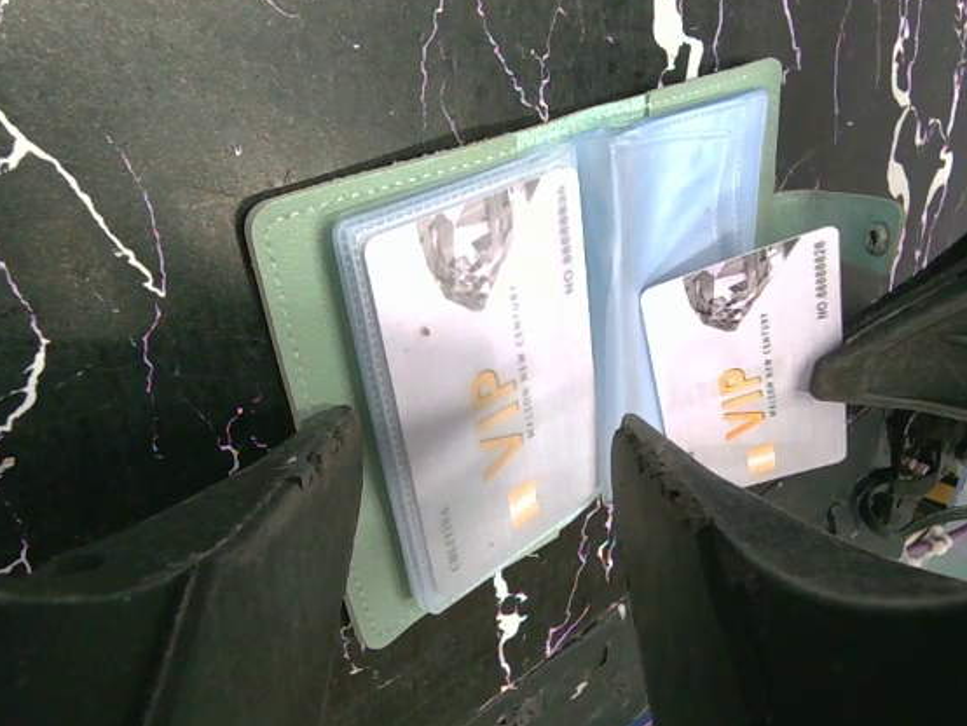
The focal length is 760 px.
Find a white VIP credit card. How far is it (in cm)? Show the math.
Location: (740, 318)
Opposite edges: (657, 380), (837, 347)
Span in the image = sqrt((837 - 657)^2 + (380 - 347)^2) = 183 px
Physical span ≈ 5.3 cm
Distance = focal length * physical span / span in the image = 760 * 5.3 / 183 = 22.0 cm
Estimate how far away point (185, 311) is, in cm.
12.6
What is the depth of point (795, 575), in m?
0.068
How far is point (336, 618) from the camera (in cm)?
12.3
